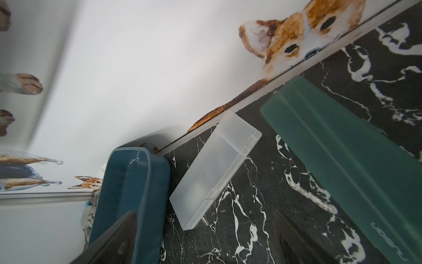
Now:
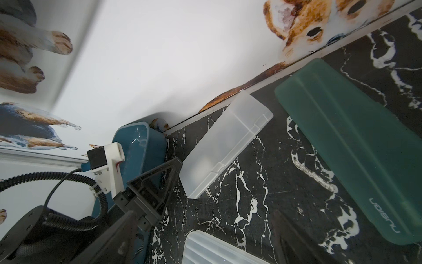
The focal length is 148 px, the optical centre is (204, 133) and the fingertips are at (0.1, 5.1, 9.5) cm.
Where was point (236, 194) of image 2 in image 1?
[233, 221]
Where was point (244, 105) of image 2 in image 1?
[232, 126]
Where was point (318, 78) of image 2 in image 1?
[301, 96]
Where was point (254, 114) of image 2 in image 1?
[243, 135]
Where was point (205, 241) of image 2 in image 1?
out of view
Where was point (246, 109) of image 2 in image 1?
[234, 129]
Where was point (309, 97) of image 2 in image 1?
[295, 115]
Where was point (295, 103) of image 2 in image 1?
[282, 121]
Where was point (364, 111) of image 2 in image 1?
[351, 128]
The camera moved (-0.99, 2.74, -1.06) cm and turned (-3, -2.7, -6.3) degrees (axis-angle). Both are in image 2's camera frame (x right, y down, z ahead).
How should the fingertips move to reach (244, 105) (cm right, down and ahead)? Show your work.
In image 1: (232, 126)
Lens distortion: small, but non-square pixels can throw off triangulation
Depth ≈ 26.0 cm
Right of the camera ≈ 7.1 cm
Down from the camera ≈ -4.5 cm
From the fingertips = (right, down, depth) - fingertips = (7.1, -4.5, 26.0) - (0.1, 5.1, 9.5) = (7.0, -9.6, 16.5) cm
Is that point where the fingertips would close? no
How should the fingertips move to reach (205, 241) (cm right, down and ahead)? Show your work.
In image 1: out of view, so can't triangulate
Depth ≈ 25.7 cm
Right of the camera ≈ 0.1 cm
Down from the camera ≈ 17.5 cm
From the fingertips = (right, down, depth) - fingertips = (0.1, 17.5, 25.7) - (0.1, 5.1, 9.5) = (0.0, 12.4, 16.2) cm
Is that point where the fingertips would close? no
